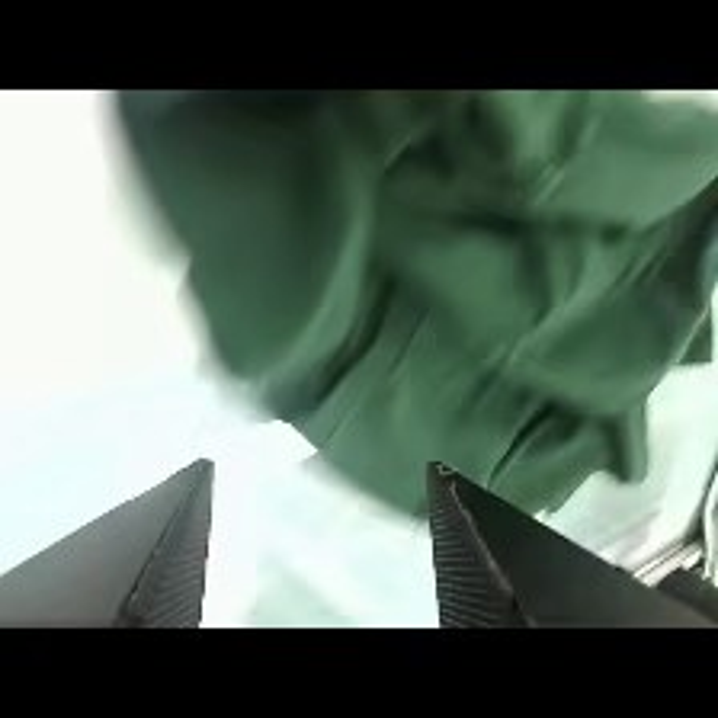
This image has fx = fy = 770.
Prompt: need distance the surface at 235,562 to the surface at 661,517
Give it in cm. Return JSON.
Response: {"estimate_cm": 46.7}

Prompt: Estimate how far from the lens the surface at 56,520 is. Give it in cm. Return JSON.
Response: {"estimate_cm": 29.6}

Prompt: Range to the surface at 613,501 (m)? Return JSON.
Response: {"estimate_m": 0.607}

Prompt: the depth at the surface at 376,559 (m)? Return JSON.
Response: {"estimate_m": 0.436}

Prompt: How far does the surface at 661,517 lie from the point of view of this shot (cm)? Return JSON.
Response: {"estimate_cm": 68.6}

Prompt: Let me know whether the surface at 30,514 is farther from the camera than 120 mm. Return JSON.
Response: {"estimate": true}

